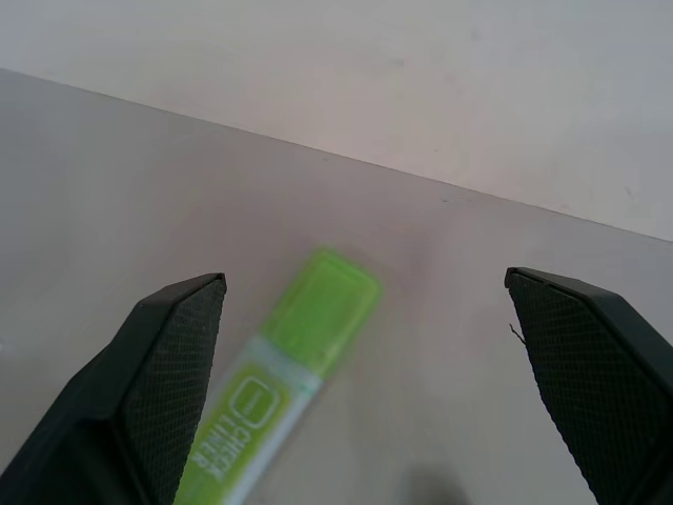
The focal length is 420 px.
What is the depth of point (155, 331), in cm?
6.7
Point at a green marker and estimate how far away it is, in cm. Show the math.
Location: (281, 368)
Edge pixels: (234, 363), (303, 410)
Size in pixels = √((303 − 234)² + (410 − 363)²) = 83 px
Real size ≈ 2.9 cm
Depth = focal length × real size ÷ size in pixels = 420 × 2.9 ÷ 83 = 14.7 cm
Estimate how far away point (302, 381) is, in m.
0.144
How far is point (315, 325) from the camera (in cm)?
14.9
